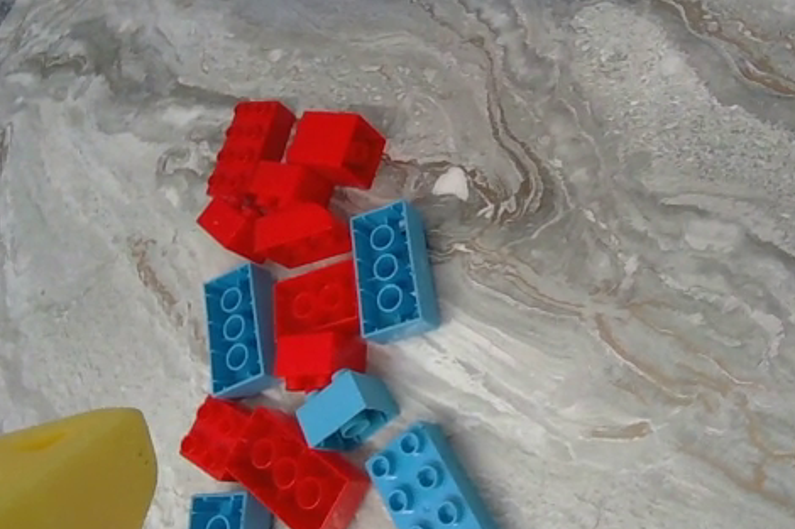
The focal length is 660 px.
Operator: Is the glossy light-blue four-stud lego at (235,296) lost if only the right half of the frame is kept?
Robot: yes
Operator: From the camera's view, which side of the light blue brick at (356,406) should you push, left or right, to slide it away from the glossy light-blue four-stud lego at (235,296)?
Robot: left
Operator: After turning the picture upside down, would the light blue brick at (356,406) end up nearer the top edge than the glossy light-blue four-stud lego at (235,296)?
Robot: yes
